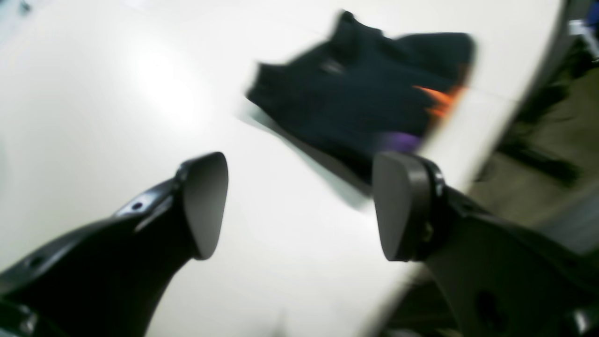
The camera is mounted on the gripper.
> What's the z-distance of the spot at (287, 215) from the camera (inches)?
~10.2 in
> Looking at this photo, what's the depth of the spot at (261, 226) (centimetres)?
~25.5 cm
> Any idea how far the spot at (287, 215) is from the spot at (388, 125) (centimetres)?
~15.3 cm
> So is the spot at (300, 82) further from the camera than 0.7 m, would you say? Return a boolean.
False
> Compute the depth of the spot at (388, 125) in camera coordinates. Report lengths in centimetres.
~29.2 cm
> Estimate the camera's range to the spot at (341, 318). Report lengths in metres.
~0.211 m
